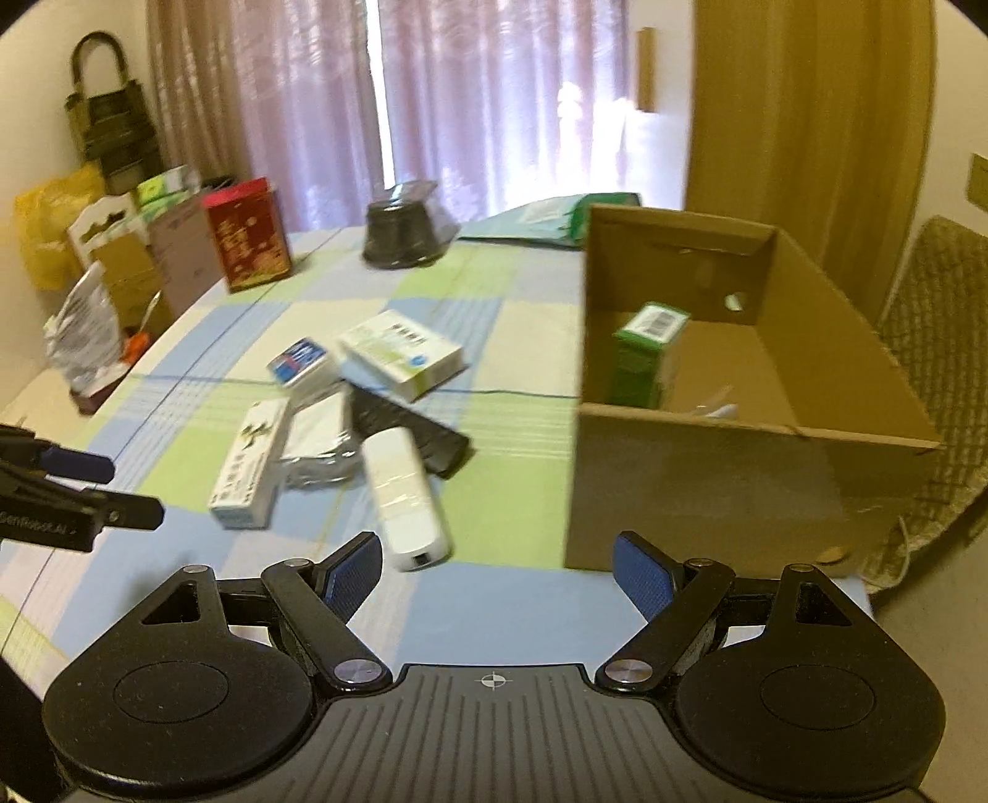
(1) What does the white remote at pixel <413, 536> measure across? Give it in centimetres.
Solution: 3.8 centimetres
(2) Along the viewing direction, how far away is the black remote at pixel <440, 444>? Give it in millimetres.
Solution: 348 millimetres
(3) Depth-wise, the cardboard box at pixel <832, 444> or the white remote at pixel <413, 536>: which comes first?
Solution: the cardboard box
